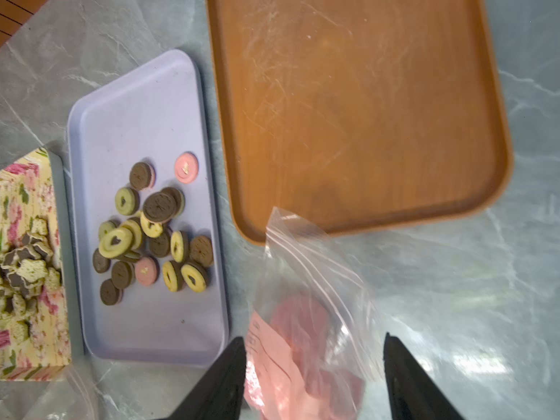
- planar TCP move to the lilac tray at (138, 119) (cm): left 21.5, up 5.0
- hand move to the wooden tray at (365, 128) (cm): right 3.9, up 5.6, forward 14.3
- the lilac tray at (138, 119) forward separation from the gripper tips along the gripper's pointing direction (cm): 24.3
